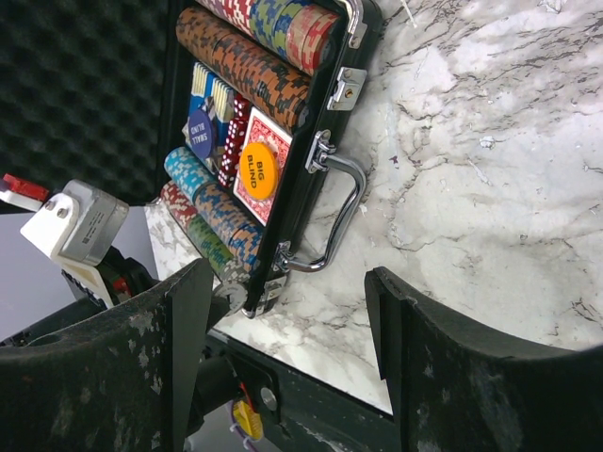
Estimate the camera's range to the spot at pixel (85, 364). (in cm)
Approx. 7 centimetres.
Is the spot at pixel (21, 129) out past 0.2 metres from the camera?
Yep.
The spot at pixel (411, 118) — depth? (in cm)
Approx. 24 centimetres.
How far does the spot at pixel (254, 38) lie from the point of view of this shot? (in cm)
Approx. 27 centimetres.
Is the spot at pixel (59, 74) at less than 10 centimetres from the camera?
Nope.
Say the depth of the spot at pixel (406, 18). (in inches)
Approx. 9 inches.
